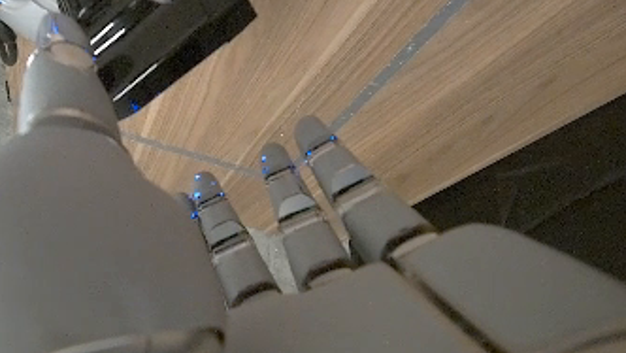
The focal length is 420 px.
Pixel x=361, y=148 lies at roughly 28 in from the camera.
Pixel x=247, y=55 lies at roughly 21 in from the camera.
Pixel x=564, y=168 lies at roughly 26 in from the camera.
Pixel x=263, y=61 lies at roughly 21 in from the camera.
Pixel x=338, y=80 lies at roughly 23 in from the camera.
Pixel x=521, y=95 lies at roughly 24 in from the camera.
